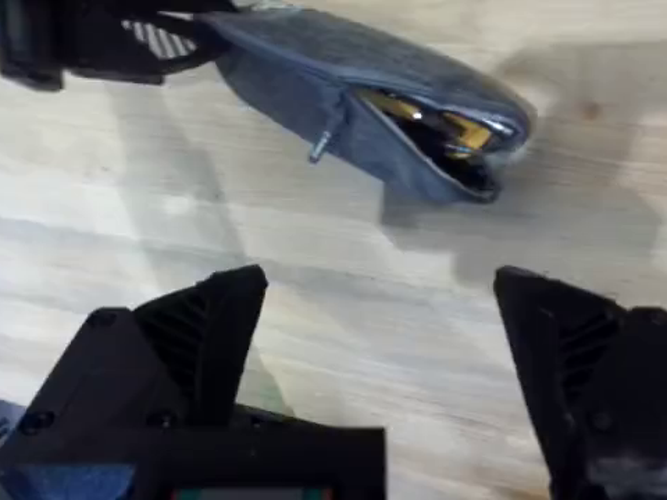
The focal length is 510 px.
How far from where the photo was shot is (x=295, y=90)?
33.5 cm

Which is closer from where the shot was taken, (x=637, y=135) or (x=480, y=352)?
(x=637, y=135)

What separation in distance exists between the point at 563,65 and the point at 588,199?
0.092m

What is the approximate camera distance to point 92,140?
1.601 feet

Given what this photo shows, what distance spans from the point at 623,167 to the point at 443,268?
0.145 m

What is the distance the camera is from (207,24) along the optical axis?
32.1 cm

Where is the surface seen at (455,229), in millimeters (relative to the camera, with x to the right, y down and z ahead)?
(93, -15, 382)

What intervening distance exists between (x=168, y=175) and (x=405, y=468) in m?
0.336

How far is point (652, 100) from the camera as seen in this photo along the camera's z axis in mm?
312

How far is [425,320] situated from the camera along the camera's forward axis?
410mm

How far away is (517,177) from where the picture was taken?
356 mm

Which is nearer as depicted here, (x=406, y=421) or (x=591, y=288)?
(x=591, y=288)

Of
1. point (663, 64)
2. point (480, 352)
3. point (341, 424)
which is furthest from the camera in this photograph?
point (341, 424)

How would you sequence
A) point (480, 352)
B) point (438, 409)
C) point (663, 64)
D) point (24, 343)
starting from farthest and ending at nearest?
1. point (24, 343)
2. point (438, 409)
3. point (480, 352)
4. point (663, 64)

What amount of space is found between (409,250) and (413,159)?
0.111 meters

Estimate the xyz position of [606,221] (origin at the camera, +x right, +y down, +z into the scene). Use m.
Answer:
(0.191, -0.020, 0.341)

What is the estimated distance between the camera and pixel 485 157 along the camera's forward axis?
333mm

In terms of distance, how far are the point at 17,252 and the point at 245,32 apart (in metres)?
0.396

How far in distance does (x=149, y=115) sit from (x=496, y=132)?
0.997ft

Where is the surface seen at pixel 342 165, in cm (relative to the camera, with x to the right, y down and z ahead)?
(0.8, -6.7, 40.3)

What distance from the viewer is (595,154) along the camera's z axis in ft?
1.092

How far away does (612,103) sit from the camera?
321 mm
